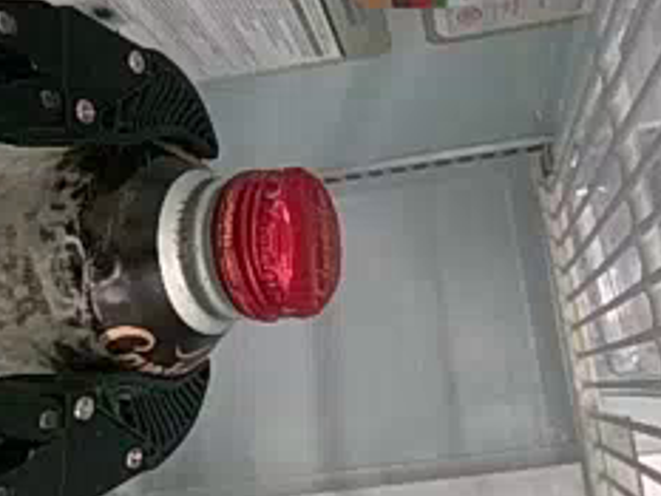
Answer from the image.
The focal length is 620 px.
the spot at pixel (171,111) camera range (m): 0.160
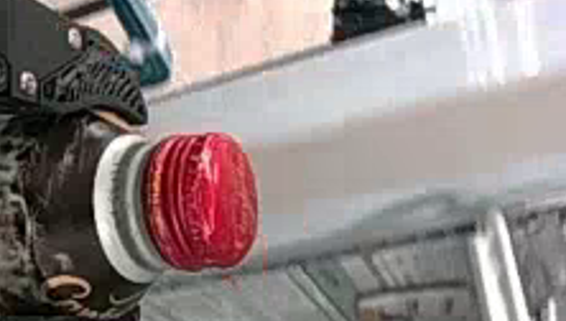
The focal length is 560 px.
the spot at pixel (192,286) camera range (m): 0.308
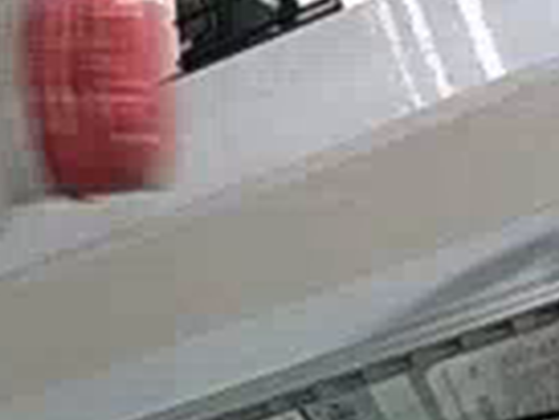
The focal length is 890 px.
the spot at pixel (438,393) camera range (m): 0.283
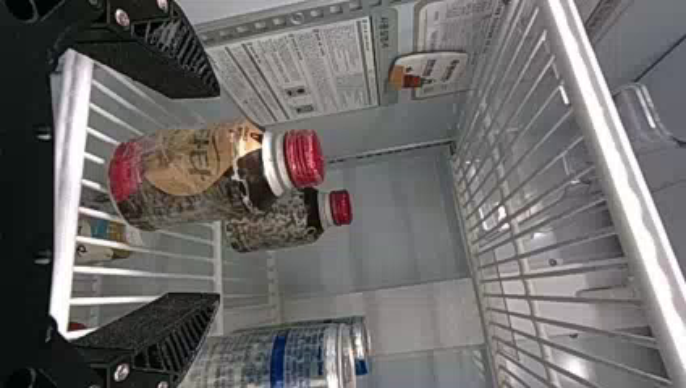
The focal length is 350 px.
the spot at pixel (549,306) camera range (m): 0.431
